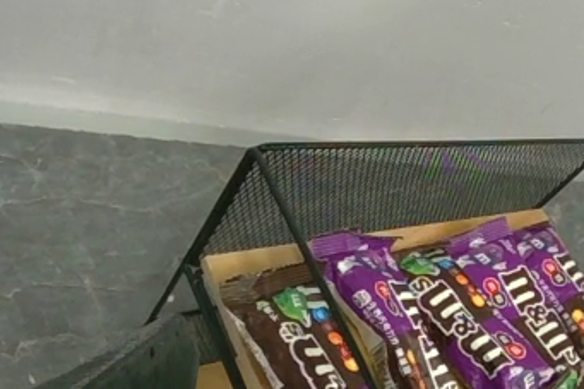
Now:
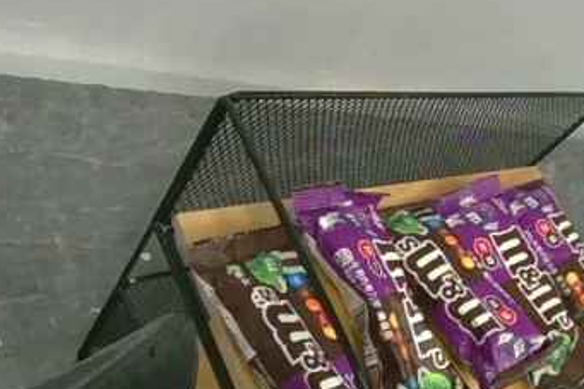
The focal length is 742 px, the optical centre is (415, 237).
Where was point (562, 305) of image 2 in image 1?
[569, 341]
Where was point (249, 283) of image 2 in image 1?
[277, 318]
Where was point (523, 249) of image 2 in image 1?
[530, 288]
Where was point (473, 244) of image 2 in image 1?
[483, 283]
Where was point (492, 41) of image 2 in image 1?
[497, 90]
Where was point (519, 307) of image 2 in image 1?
[528, 342]
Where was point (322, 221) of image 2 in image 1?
[340, 265]
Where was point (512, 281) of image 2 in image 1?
[521, 319]
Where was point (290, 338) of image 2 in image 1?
[315, 371]
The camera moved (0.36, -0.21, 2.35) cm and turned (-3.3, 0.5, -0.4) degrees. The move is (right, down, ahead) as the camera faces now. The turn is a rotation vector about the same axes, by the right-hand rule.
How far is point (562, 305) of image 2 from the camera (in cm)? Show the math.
Same point in image 1: (569, 341)
Lens distortion: small
Corrected for the turn = (569, 341) rotated by (3.3, -0.5, 0.4) degrees = (561, 299)
Parallax in y = 299 − 305 = -6 px, too small to triangulate
Estimated depth ≈ 43.6 cm
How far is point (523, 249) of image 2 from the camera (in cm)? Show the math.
Same point in image 1: (530, 288)
Lens distortion: small
Corrected for the turn = (530, 288) rotated by (3.3, -0.5, 0.4) degrees = (523, 246)
Parallax in y = 246 − 249 = -3 px, too small to triangulate
Estimated depth ≈ 45.0 cm
